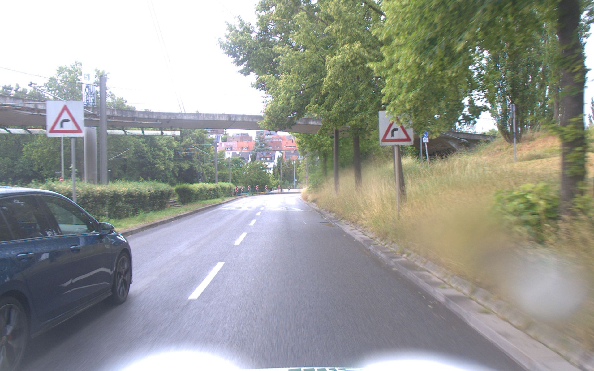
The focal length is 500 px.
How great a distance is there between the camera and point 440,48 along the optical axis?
8.20 m

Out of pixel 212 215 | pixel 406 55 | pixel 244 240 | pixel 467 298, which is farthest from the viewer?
pixel 212 215

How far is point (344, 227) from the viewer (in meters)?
16.8

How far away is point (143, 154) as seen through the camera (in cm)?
7746

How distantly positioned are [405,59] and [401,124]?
366 centimetres

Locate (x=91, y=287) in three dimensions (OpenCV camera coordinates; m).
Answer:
(-2.21, 1.05, 5.24)

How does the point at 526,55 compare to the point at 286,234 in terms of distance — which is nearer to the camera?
the point at 526,55

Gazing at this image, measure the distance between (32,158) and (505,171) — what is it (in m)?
71.5

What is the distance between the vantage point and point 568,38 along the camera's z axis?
21.3ft

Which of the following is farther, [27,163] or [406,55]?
[27,163]

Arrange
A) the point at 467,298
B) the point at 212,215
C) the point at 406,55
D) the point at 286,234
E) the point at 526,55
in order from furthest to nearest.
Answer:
the point at 212,215 > the point at 286,234 > the point at 406,55 > the point at 526,55 > the point at 467,298

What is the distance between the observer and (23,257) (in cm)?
396

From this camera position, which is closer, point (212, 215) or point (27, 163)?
point (212, 215)

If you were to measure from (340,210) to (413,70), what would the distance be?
11.8m

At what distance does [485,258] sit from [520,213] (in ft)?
2.56

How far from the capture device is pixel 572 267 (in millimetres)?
4334

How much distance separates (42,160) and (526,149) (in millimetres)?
62176

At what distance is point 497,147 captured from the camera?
33.1 metres

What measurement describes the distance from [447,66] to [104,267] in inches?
274

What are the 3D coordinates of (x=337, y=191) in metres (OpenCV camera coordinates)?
(1.88, 0.43, 26.20)

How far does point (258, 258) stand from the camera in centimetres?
990

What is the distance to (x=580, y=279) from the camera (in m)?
4.38

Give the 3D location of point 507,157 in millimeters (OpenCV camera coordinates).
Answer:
(7071, -831, 17209)
